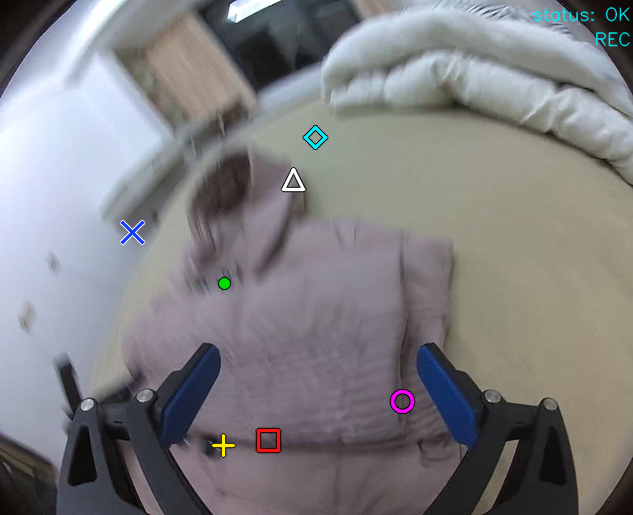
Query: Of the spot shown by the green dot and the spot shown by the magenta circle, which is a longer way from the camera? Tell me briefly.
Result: The spot shown by the green dot, by depth.
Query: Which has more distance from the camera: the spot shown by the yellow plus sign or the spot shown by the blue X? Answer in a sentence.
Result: The farther one is the spot shown by the blue X.
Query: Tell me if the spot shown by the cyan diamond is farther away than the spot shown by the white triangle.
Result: yes
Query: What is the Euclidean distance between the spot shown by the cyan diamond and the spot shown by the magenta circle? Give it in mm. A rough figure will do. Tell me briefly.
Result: Straight line: 588mm.
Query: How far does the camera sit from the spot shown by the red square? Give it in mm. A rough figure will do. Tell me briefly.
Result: 144mm from the camera.
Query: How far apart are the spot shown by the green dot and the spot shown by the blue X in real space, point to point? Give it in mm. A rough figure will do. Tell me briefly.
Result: ~2033mm
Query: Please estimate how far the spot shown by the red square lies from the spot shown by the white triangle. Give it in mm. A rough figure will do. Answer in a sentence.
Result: That's roughly 320mm.
